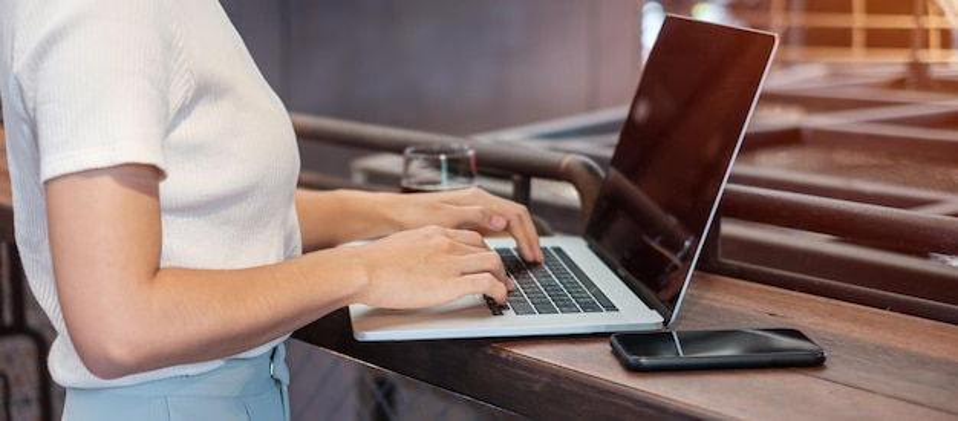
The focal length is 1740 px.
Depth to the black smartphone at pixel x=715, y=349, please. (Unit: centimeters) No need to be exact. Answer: Roughly 120 cm from the viewpoint.
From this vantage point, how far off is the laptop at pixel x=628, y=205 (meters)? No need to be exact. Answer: Approximately 1.45 m.
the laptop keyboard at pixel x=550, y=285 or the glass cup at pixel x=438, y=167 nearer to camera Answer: The laptop keyboard is closer.
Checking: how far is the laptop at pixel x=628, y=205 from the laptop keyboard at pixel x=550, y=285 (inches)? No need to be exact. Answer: 6 in
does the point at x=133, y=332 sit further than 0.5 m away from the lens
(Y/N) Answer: Y
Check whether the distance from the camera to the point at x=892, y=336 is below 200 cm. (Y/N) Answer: Y
